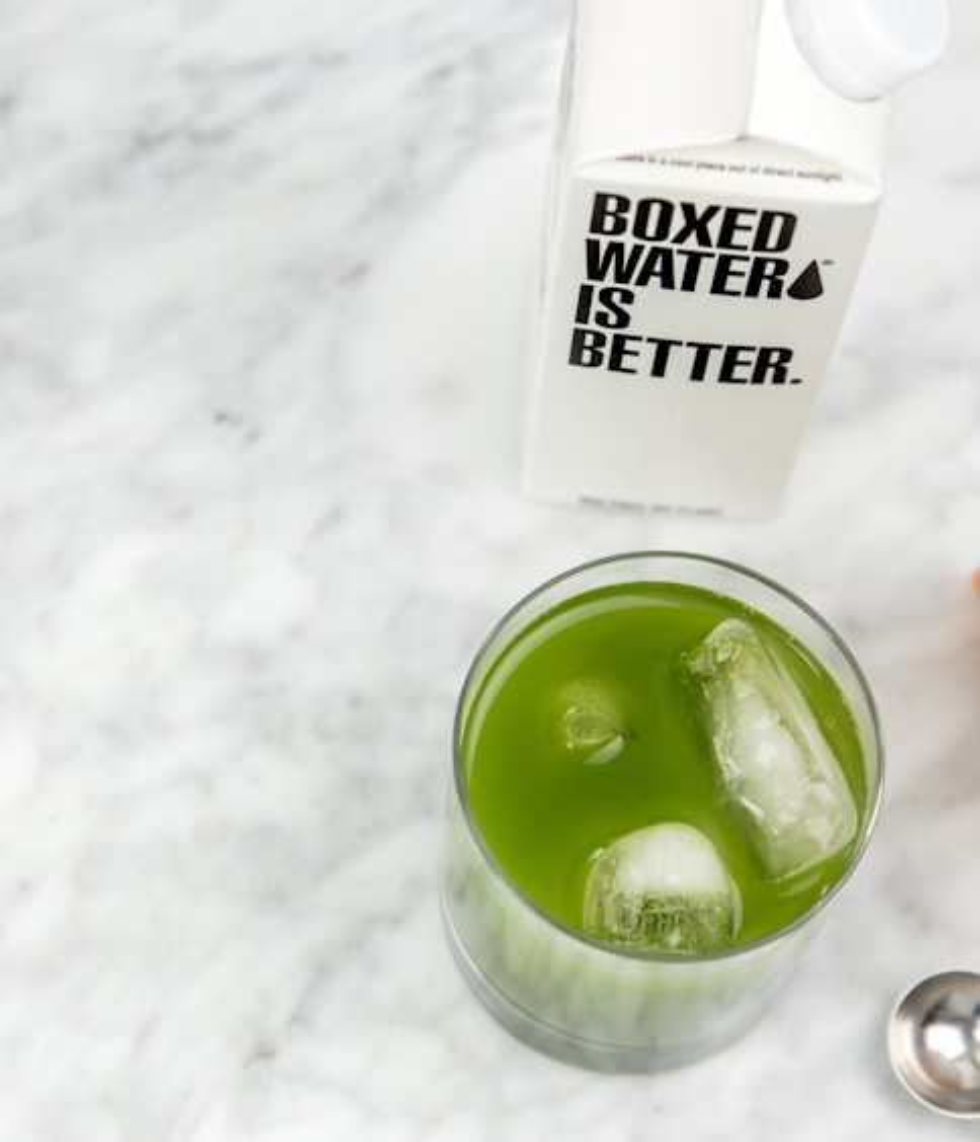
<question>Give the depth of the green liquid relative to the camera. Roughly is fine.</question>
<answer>605 mm</answer>
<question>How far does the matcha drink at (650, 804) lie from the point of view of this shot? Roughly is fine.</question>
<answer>601 mm</answer>
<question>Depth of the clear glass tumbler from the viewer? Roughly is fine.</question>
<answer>575 mm</answer>
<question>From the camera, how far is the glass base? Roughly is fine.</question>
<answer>620 mm</answer>
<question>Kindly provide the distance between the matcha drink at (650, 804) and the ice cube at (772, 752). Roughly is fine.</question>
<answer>28 mm</answer>
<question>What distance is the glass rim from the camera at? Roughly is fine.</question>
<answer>558 mm</answer>
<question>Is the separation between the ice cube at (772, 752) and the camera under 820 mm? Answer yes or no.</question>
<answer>yes</answer>
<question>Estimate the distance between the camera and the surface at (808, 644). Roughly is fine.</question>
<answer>611 mm</answer>
